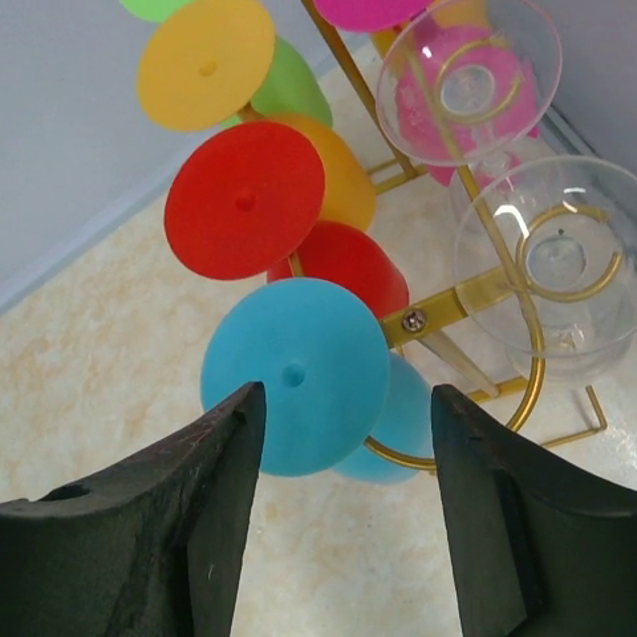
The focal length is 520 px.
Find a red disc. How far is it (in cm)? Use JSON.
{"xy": [246, 198], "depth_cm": 22.0}
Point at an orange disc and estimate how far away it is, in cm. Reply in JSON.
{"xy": [205, 65], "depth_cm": 24.1}
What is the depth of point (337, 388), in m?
0.186
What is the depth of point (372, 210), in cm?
38.1
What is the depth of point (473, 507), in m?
0.099
